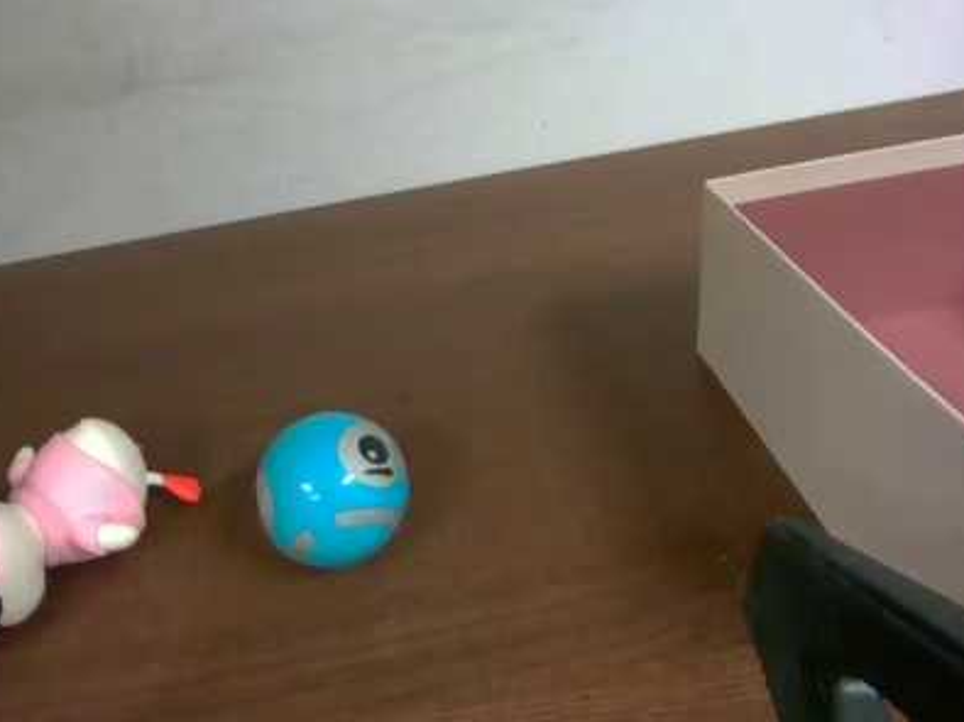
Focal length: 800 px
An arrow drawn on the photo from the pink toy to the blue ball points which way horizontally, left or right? right
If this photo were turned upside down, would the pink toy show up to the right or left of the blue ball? right
